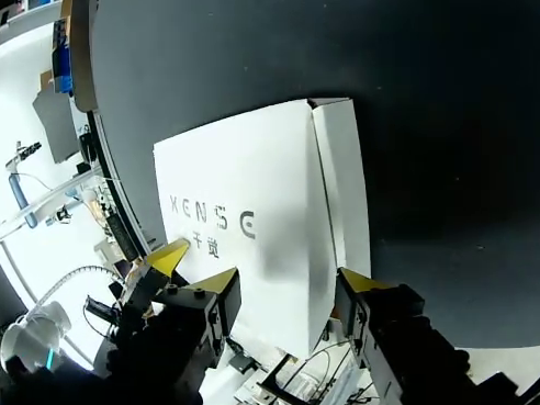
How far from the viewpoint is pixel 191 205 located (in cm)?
17.8

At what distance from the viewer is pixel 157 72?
0.227 meters

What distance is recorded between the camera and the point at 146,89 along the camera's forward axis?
262 millimetres

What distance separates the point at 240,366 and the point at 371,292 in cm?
523.0

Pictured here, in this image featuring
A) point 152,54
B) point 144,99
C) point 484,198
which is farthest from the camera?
point 144,99

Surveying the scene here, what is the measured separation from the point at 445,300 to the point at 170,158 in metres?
0.249

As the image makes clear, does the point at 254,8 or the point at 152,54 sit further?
the point at 152,54

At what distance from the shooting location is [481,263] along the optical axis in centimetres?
9.3

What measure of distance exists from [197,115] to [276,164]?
0.464 ft

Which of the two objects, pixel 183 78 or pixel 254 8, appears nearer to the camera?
pixel 254 8

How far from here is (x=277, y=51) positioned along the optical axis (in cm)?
12.4

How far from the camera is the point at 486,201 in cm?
8.1

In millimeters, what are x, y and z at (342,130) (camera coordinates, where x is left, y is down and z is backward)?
(-35, -35, -103)

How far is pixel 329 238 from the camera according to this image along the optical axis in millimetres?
114

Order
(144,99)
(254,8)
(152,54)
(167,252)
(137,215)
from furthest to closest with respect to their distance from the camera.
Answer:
(137,215), (144,99), (152,54), (167,252), (254,8)

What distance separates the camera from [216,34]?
147 mm

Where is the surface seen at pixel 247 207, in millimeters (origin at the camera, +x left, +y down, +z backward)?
(13, 3, -129)

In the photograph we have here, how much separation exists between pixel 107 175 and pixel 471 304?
144.7 centimetres

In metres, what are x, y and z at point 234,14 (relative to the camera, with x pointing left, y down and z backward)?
(0.030, -0.137, -0.128)

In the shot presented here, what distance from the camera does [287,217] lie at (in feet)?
0.365

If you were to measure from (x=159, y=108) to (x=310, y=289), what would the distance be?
0.883ft

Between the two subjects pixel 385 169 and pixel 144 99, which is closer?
pixel 385 169

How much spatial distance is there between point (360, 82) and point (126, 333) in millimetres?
249
